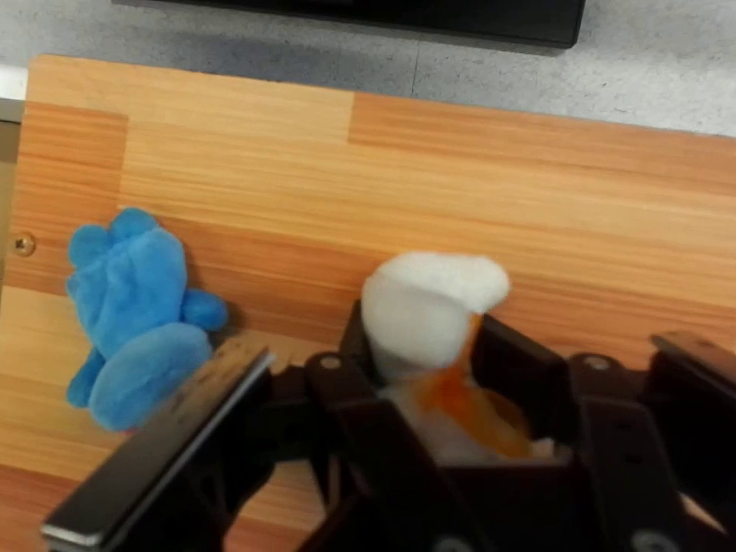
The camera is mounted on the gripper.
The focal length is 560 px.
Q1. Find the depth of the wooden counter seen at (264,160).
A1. Approximately 18.4 centimeters.

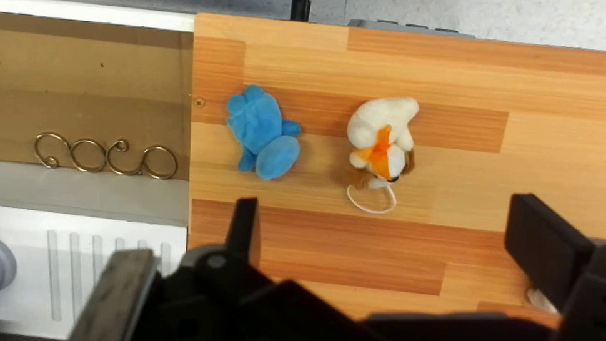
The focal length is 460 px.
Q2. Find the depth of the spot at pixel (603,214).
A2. Approximately 36.5 centimeters.

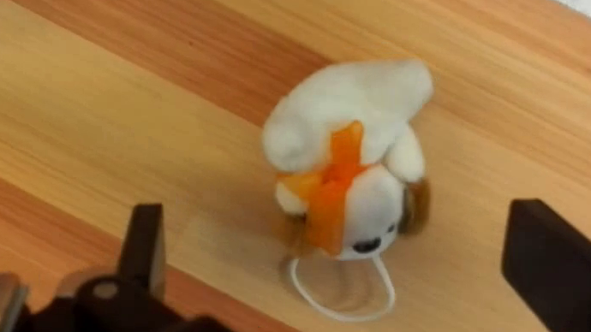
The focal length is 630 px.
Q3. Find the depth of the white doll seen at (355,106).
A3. Approximately 21.4 centimeters.

